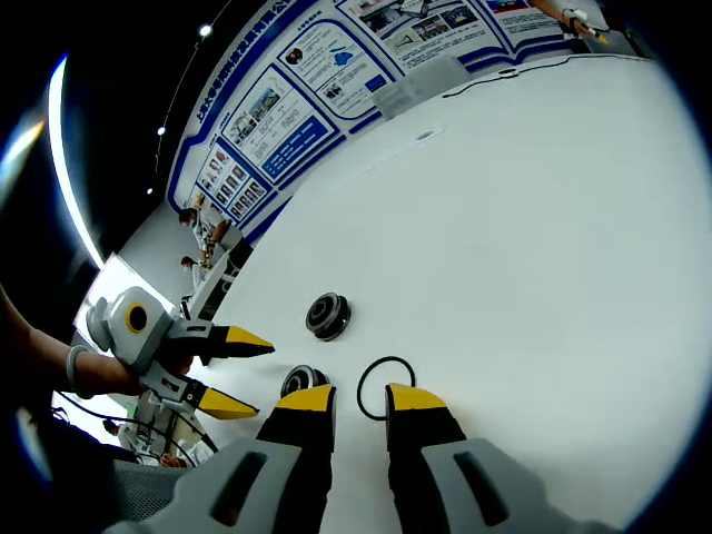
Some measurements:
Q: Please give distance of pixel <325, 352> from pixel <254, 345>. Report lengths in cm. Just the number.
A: 6.5
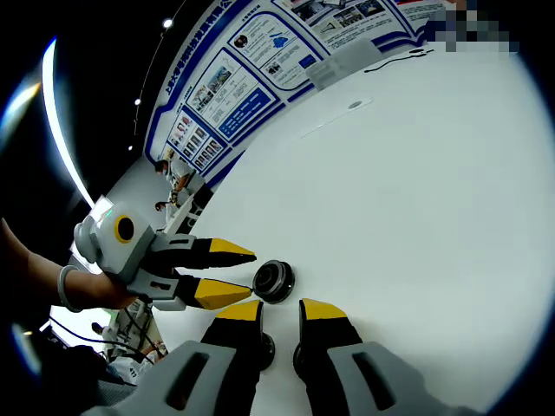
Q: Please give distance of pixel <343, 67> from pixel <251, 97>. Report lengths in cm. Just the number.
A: 168.9
